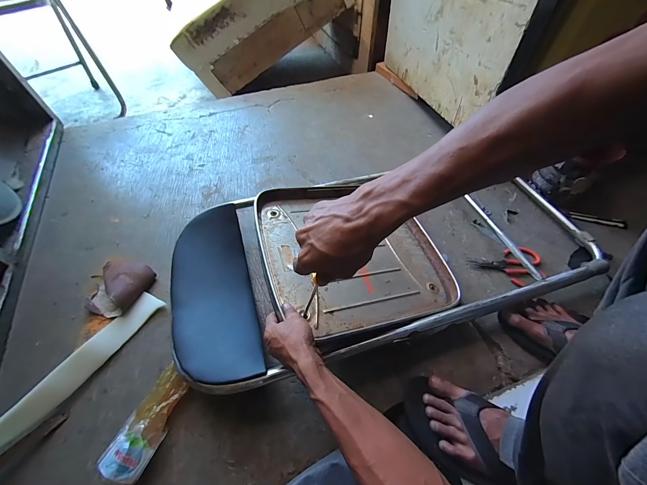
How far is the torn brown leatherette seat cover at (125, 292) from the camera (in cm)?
63.5
